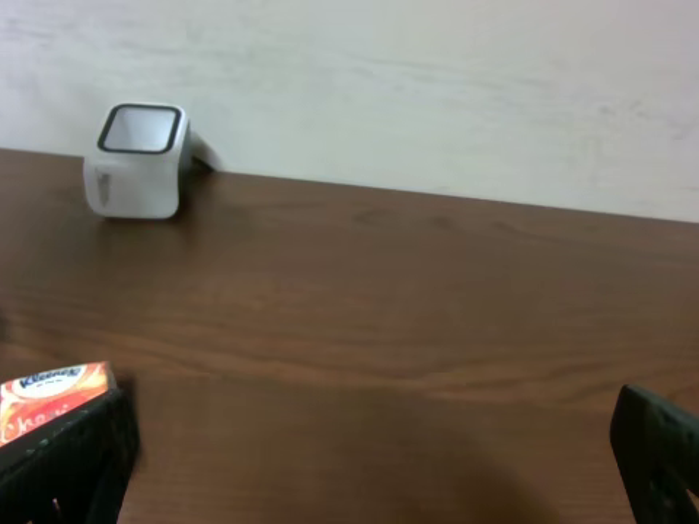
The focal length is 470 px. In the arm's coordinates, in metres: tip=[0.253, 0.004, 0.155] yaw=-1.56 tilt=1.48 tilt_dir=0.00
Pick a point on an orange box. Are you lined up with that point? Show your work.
Orange box: at (47, 393)
Going straight down, the gripper lands: below the image
Gap right in the image ~ -0.163 m
Gap up in the image ~ 0.116 m
Image right, in the arm's axes = (cos(yaw), sin(yaw)) = (cos(-1.56), sin(-1.56)) = (0.011, -1.000)
Image up, in the arm's axes = (-sin(yaw), cos(yaw)) = (1.000, 0.011)
Move = gap right * image right + gap up * image up = -0.163 * (0.011, -1.000) + 0.116 * (1.000, 0.011) = (0.114, 0.164) m
Goal = tip + move = (0.253, 0.004) + (0.114, 0.164) = (0.367, 0.168) m
Length of the move = sqrt(0.114**2 + 0.164**2) = 0.200 m
Lined up (within 0.02 m)? 0.200 >= 0.02, so no
